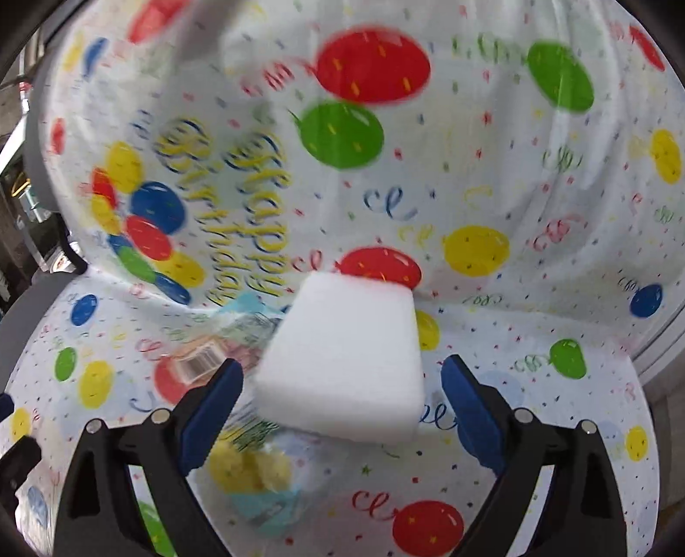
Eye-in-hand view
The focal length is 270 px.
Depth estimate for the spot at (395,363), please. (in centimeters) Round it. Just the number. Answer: 12
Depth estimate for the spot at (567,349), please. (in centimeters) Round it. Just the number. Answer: 17
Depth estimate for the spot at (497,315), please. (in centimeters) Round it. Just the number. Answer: 18
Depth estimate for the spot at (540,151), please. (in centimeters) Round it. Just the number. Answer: 10
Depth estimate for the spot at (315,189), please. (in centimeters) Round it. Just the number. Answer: 14
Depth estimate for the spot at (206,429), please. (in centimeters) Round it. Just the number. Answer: 7
